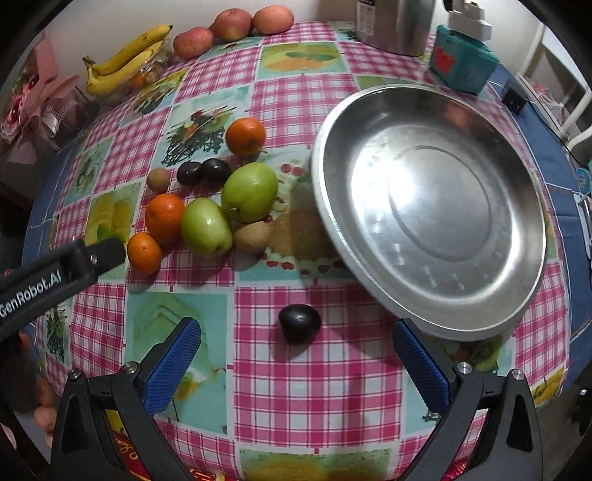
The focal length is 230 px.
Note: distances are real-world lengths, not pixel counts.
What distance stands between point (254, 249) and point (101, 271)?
0.105 meters

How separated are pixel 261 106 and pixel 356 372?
269mm

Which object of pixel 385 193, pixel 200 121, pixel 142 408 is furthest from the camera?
pixel 200 121

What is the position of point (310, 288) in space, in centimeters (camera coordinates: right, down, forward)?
(1.1, 2.5, 16.3)

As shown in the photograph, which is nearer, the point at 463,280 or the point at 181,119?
the point at 463,280

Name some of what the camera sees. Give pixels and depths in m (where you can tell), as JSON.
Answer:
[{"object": "lone dark plum", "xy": [299, 328], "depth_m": 0.137}, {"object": "teal box", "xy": [464, 62]}, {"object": "steel plate", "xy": [429, 207], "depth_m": 0.165}]

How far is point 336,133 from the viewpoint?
0.530ft

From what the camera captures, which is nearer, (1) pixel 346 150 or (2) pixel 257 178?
(2) pixel 257 178

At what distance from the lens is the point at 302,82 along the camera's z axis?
0.215 m

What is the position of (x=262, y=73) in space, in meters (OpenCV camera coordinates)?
(-0.043, -0.240, 0.228)

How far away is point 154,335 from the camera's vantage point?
165mm

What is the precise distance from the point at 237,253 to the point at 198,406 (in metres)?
0.132

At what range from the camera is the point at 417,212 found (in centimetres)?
16.6

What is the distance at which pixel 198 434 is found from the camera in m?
0.131

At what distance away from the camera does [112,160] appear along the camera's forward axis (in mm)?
234

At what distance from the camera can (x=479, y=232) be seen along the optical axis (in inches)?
6.06

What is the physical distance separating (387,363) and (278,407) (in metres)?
0.084

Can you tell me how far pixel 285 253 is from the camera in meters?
0.171
